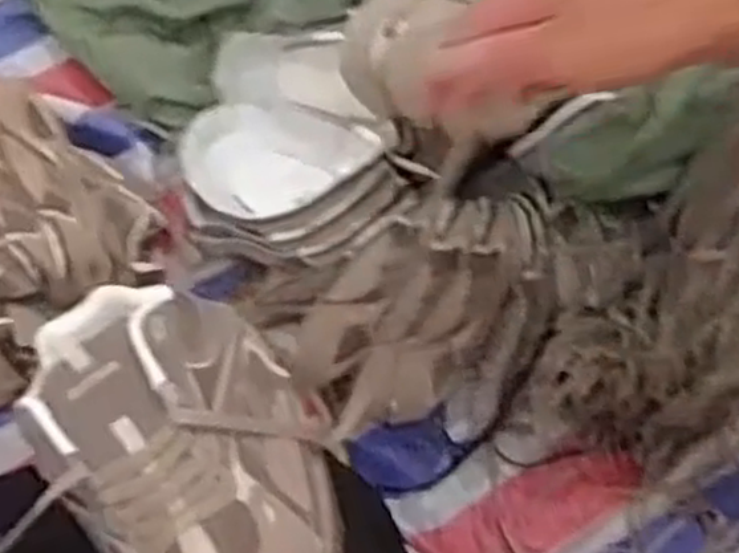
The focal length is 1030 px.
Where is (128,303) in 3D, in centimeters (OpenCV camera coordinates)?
(-14.5, 1.6, 61.8)

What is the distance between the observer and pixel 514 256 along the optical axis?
35.85 inches

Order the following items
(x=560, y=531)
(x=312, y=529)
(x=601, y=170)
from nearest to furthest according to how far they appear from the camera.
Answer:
(x=312, y=529), (x=601, y=170), (x=560, y=531)

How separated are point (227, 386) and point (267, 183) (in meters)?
0.466

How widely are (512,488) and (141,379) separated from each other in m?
0.490

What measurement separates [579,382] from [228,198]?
1.286 ft

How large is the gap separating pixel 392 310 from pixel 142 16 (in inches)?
17.78

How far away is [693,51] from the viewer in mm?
355

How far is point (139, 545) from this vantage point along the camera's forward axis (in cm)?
54.5

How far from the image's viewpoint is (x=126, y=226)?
0.946 m

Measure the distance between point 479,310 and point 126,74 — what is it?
18.60 inches

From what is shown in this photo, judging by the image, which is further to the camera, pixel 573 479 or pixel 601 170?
pixel 573 479

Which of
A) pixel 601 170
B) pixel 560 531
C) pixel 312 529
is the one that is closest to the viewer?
pixel 312 529

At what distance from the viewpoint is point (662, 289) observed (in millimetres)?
902

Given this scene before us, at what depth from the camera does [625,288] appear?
92.8 centimetres

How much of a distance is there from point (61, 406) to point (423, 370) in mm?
417

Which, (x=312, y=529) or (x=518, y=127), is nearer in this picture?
(x=312, y=529)

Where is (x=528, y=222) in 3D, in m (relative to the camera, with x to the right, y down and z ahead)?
(0.143, -0.048, 0.926)

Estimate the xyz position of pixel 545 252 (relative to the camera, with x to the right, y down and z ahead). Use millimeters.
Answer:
(156, -20, 909)

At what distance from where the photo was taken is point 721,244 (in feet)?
2.738

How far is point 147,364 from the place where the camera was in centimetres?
56.6

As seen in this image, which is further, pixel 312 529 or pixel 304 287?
pixel 304 287

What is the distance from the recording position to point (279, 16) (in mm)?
1068
